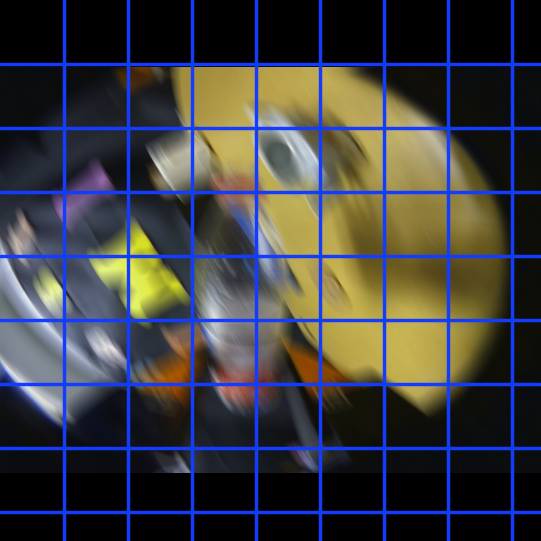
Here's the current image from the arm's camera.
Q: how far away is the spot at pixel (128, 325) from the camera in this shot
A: 55.2 centimeters
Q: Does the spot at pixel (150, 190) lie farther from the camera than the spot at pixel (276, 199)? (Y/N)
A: Y
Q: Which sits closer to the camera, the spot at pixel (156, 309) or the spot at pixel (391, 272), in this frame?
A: the spot at pixel (391, 272)
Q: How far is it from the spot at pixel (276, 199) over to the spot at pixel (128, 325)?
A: 77.6 centimeters
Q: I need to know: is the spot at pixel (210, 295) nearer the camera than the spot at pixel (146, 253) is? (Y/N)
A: Y
